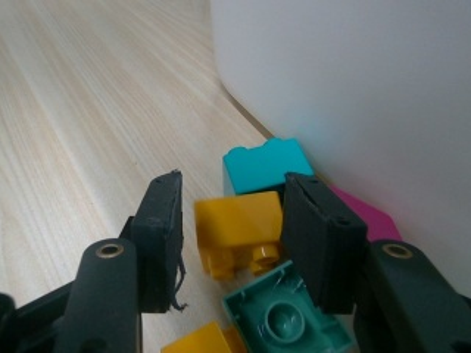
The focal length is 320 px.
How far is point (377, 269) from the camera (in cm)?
6.3
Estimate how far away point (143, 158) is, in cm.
17.0
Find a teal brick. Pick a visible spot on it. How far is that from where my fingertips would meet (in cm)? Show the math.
Where the fingertips would meet: at (230, 194), depth ≈ 11.2 cm
Teal brick: at (267, 163), depth ≈ 12.4 cm
Ahead = object depth - fingertip depth = 12.4 - 11.2 = 1.2 cm
Right of the fingertips ≈ 1.5 cm
Down from the fingertips ≈ -1.1 cm
Straight-line distance = sqrt(ahead^2 + right^2 + down^2) = sqrt(1.2^2 + 1.5^2 + (-1.1)^2) = 2.2 cm
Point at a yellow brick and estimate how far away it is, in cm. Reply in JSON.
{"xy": [240, 231], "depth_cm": 10.3}
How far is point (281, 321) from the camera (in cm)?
11.0
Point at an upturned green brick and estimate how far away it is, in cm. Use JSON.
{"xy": [284, 319], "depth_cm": 11.0}
